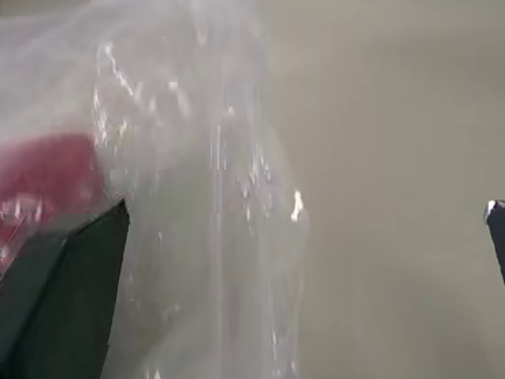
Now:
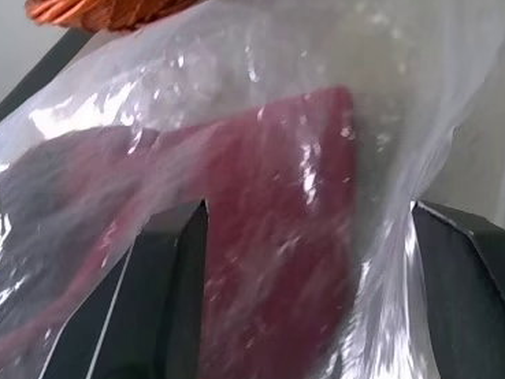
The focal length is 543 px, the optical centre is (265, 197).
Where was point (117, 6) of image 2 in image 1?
out of view
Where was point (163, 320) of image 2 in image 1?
on the gripper
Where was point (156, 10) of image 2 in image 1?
out of view
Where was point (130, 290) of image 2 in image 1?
on the gripper
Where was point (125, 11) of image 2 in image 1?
out of view
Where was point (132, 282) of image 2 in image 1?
on the gripper
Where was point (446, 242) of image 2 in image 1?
on the gripper
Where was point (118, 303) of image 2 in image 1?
on the gripper
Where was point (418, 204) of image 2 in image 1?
on the gripper
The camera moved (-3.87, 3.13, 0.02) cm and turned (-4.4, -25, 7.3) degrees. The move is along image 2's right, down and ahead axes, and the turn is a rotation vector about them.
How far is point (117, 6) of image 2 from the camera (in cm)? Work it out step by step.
Same point in image 1: out of view, so can't triangulate
Estimated depth ≈ 41.7 cm
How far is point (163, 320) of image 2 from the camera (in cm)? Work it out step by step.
Same point in image 1: it moves with the camera, so can't triangulate
Estimated depth ≈ 6.5 cm
